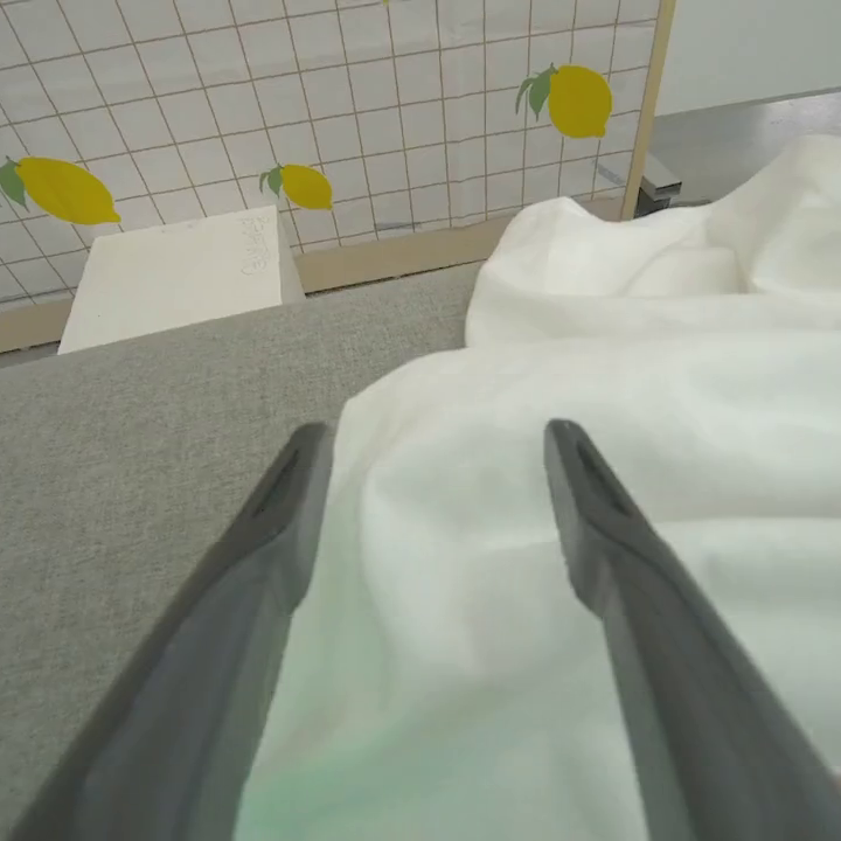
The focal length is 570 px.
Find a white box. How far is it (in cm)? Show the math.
Location: (173, 276)
Endpoints: (76, 296), (288, 248)
Span in pixels = √((288 - 76)² + (296 - 248)²) = 217 px
Actual span ≈ 23.4 cm
Distance from the camera = focal length × actual span / span in pixels = 570 × 23.4 / 217 = 61.5 cm
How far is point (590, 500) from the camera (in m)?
0.088
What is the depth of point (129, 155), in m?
0.619
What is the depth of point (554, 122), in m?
0.689
